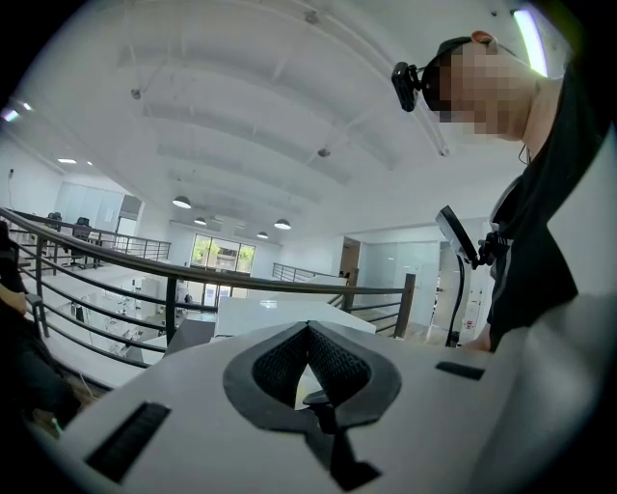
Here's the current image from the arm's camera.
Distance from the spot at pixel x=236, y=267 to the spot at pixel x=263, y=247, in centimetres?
165
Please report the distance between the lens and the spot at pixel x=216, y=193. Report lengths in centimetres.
515
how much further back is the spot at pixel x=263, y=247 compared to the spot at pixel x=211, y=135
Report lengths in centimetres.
439
